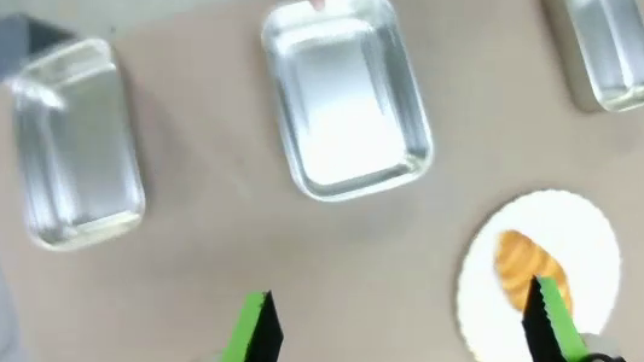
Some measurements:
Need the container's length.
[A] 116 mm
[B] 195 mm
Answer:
B
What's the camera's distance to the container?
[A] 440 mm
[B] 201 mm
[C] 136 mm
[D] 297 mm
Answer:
A
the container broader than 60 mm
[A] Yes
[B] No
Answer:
A
